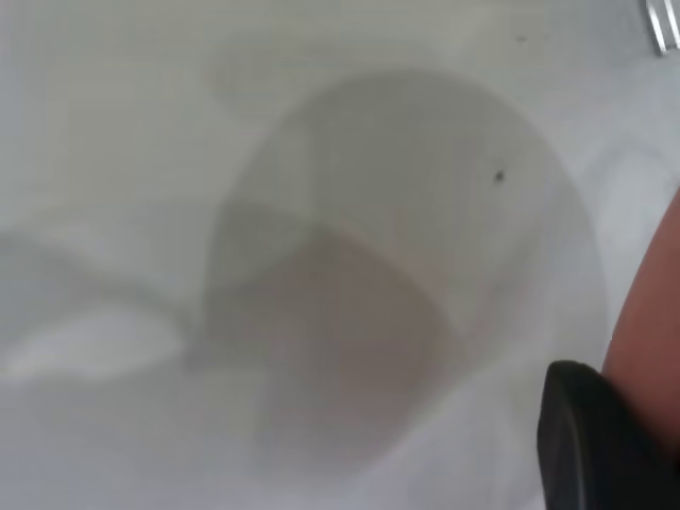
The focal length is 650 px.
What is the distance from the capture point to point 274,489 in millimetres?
215

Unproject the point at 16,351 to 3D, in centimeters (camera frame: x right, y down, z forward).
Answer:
(-8.7, 2.3, 17.4)

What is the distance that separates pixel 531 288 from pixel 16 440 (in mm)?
210

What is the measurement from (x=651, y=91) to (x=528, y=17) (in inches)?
3.88

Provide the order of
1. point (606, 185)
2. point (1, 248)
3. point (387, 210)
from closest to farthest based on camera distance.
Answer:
point (1, 248) < point (387, 210) < point (606, 185)

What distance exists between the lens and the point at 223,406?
20.6 cm

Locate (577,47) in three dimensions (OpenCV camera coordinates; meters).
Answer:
(0.112, -0.105, 0.319)

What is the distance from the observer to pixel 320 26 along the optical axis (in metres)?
0.234

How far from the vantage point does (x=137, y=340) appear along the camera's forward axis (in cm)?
19.2

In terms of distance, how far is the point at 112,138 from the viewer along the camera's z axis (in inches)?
7.49

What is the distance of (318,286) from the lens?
0.750 ft

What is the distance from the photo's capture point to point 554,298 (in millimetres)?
300

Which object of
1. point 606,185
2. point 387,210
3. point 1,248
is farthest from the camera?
point 606,185

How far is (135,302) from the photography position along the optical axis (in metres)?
0.192

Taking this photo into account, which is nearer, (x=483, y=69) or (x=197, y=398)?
(x=197, y=398)

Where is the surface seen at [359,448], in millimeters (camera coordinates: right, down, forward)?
(4, 67, 235)

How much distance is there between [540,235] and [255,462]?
0.164 meters

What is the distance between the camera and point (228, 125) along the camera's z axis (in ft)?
0.694

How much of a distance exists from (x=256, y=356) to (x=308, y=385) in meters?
0.023

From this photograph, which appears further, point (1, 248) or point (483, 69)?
point (483, 69)

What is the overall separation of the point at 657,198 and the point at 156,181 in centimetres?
27.1

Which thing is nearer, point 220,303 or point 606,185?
point 220,303

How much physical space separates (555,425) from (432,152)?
0.164 metres
